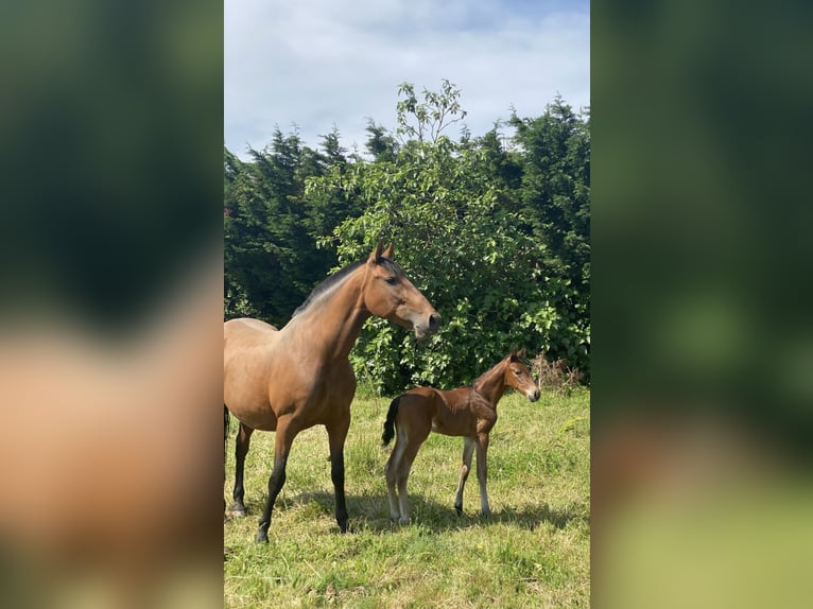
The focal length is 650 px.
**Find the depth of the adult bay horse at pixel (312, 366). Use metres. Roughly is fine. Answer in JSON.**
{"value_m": 4.6}

